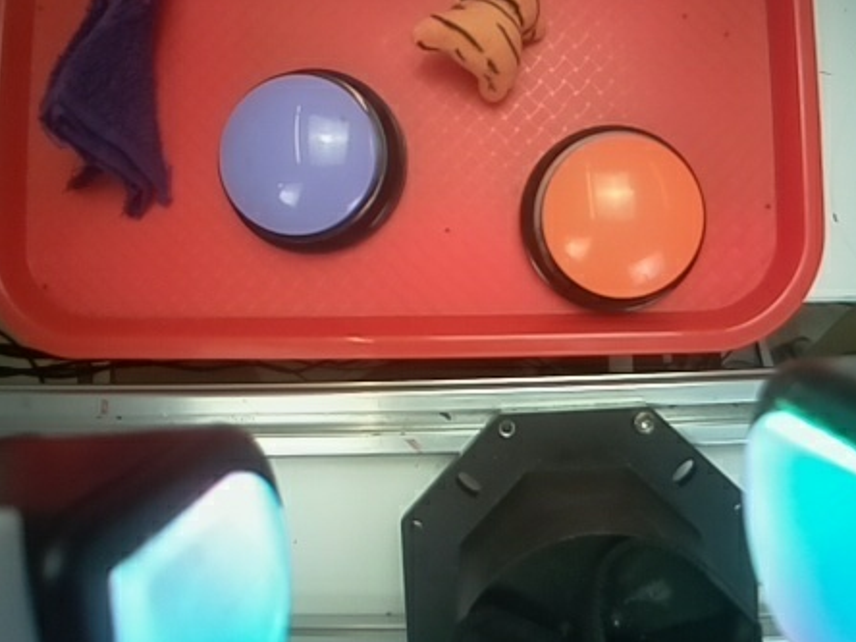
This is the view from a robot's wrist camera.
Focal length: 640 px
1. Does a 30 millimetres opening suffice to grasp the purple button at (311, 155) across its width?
no
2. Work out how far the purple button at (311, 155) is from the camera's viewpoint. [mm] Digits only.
271
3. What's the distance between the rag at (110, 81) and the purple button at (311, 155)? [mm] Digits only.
101
